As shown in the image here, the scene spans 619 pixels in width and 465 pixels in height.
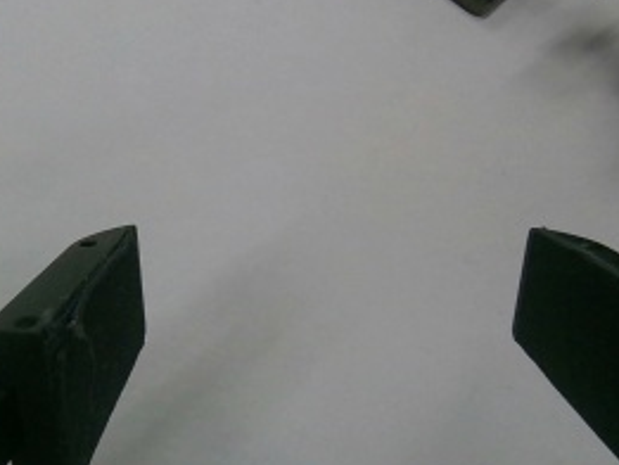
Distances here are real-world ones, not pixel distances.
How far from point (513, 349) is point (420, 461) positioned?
0.062m

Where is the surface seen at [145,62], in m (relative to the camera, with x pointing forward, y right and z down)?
(0.207, -0.066, -0.068)

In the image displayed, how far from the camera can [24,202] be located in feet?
0.506

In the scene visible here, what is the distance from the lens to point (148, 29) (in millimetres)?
218

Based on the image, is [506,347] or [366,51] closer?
[506,347]

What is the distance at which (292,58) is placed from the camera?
0.797 feet

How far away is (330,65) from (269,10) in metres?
0.043

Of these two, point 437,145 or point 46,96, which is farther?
point 437,145

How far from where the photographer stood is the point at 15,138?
6.51 inches

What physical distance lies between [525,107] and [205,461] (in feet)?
0.824

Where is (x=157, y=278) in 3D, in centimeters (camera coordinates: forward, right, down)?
(15.7, -4.7, 1.4)

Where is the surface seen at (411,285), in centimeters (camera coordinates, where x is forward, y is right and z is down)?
(19.4, 3.8, 2.0)

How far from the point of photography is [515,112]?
286 millimetres

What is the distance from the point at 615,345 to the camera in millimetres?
80

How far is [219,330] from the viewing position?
15.5cm

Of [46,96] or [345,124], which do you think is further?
[345,124]

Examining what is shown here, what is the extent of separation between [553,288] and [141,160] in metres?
0.138

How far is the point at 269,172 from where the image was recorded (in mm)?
199

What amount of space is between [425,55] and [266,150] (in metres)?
0.129

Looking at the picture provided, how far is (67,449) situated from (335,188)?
0.510 feet

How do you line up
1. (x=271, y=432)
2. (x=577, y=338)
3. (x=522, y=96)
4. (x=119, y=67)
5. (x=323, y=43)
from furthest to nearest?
(x=522, y=96) > (x=323, y=43) > (x=119, y=67) > (x=271, y=432) > (x=577, y=338)

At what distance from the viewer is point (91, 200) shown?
163mm

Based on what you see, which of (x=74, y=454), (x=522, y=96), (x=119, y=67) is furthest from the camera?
(x=522, y=96)
